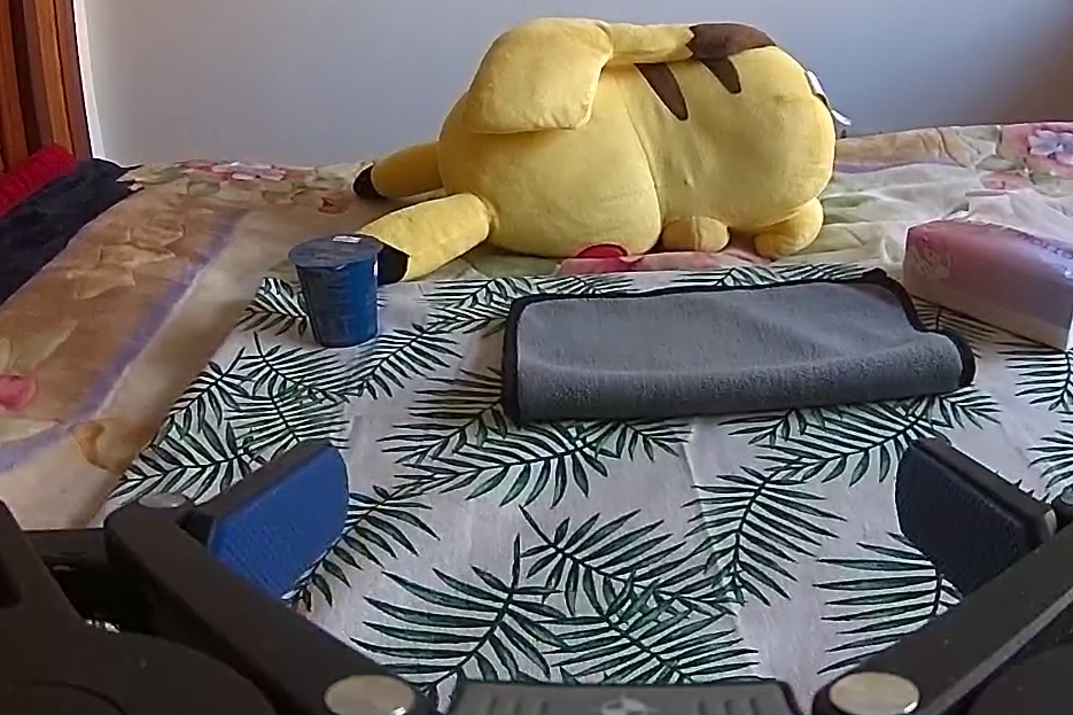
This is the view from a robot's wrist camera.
Rotating the image by a full turn, which half holds the blue cup, right or left?
Answer: left
Looking at a see-through print of this image from the printed side, is the tissue pack to the left or right of the blue cup?
Answer: right
Suppose the tissue pack got nudged directly away from the yellow plush toy. Would it move to the left or right in the image?
Answer: right
